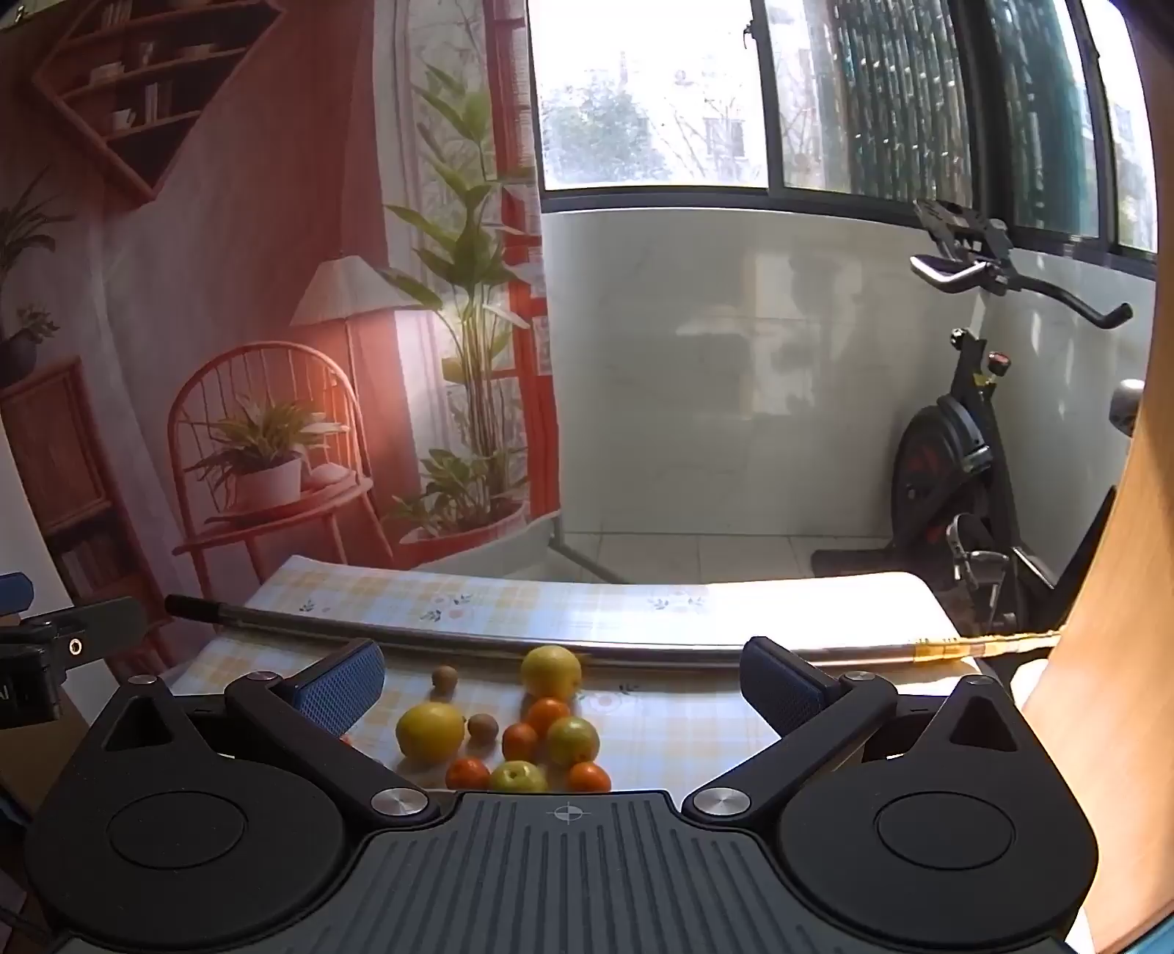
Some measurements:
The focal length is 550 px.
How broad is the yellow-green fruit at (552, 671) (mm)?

about 58mm

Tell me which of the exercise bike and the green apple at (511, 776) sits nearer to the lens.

the green apple

